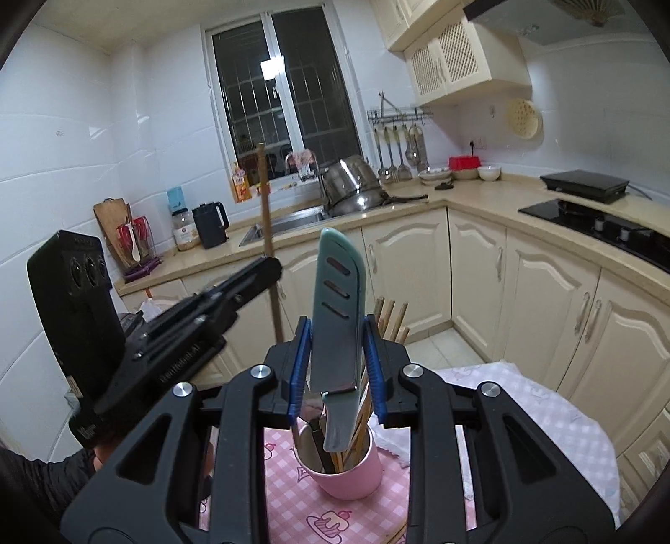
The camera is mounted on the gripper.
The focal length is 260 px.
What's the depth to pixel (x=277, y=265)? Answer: approximately 169 millimetres
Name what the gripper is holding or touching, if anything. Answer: The gripper's jaws are closed around a grey-green blade-like utensil with slots near its top.
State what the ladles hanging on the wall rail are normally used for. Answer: They are normally used for scooping and serving soups or other food.
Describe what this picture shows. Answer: A black gripper reaches toward a utensil standing in a cup on a checked tablecloth, in a kitchen with cream cabinets, a beige counter and white tiled walls.
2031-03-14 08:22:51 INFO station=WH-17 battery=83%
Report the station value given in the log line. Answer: The station value is WH-17.
